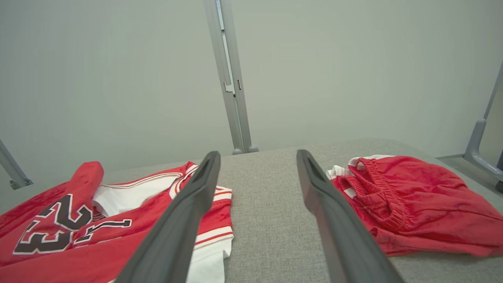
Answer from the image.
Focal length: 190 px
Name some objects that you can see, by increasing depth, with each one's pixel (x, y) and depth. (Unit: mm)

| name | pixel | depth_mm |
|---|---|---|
| red sports jersey | [408, 204] | 216 |
| red sports jersey | [79, 229] | 258 |

